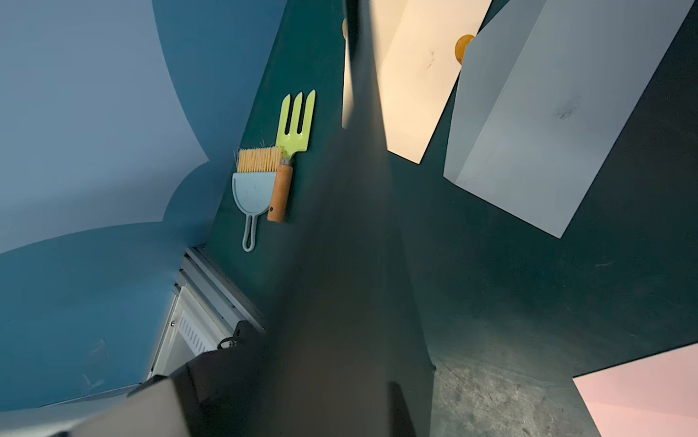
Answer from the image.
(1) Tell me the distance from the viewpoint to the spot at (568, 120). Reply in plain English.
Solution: I'd say 285 millimetres.
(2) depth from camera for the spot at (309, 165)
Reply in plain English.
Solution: Maybe 487 millimetres.
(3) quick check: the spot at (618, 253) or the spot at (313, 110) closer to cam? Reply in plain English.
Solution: The spot at (618, 253), I think.
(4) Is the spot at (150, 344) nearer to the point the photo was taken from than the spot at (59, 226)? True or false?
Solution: False.
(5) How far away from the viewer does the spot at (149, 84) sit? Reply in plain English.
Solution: Estimated at 520 millimetres.
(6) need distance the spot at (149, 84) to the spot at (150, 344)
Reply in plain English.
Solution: Close to 477 millimetres.
